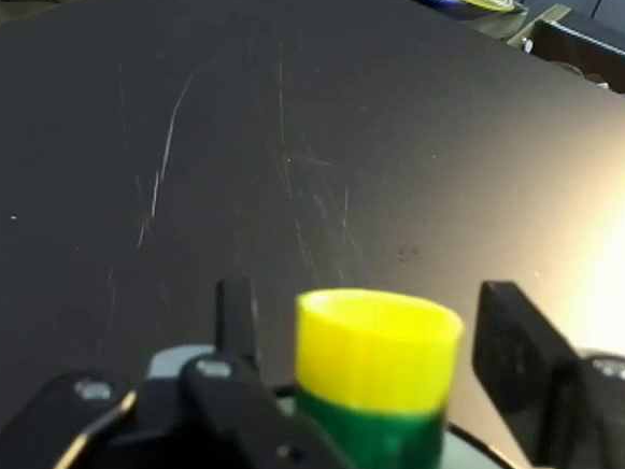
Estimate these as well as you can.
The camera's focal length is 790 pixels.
### Is the point at (350, 86) nearer to the point the photo was taken from than the point at (275, 406)?
(A) No (B) Yes
A

### Would you say the point at (136, 204) or the point at (579, 440) is farther from the camera?
(A) the point at (579, 440) (B) the point at (136, 204)
B

### Tell me the distance from the viewpoint to the point at (200, 52).
(A) 0.998m (B) 0.533m (C) 0.285m (D) 0.152m
B

### Give me the range from the camera to the point at (192, 266).
(A) 0.177m (B) 0.346m
B

### depth from camera for the point at (5, 5)
(A) 2.292m (B) 4.170m
A

### Not the pixel distance, the real one: how far is the point at (579, 440) from the point at (5, 5)?
(A) 8.557m (B) 4.608m (C) 2.481m (D) 15.892m
C

### Judging from the image, how far is the point at (275, 406) from the point at (136, 204)?
(A) 0.563m (B) 0.276m
B

